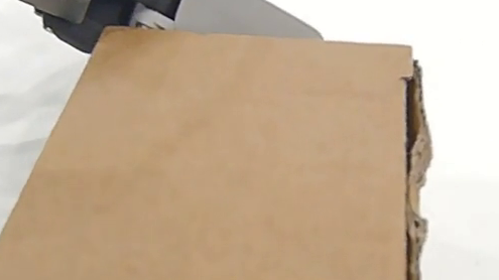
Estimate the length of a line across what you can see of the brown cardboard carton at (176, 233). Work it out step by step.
True span ≈ 7.9 cm
Opposite edges: (8, 220), (420, 252)
Span in the image = √((420 - 8)² + (252 - 220)²) = 413 px
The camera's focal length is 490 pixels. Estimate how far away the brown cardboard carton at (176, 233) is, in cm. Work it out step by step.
Depth = focal length × true span / span in the image = 490 × 7.9 / 413 = 9.4 cm
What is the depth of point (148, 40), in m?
0.119
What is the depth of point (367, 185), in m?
0.093
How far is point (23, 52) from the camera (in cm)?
25.5
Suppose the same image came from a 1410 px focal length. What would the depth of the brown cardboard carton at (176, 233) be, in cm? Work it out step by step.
Depth = focal length × true span / span in the image = 1410 × 7.9 / 413 = 27.0 cm
